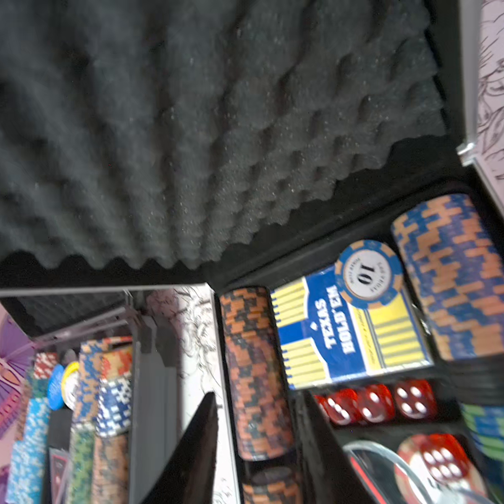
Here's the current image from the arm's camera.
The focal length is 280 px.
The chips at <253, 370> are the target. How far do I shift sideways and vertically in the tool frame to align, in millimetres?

3 millimetres to the left / 74 millimetres down

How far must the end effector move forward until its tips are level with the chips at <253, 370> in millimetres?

80 millimetres

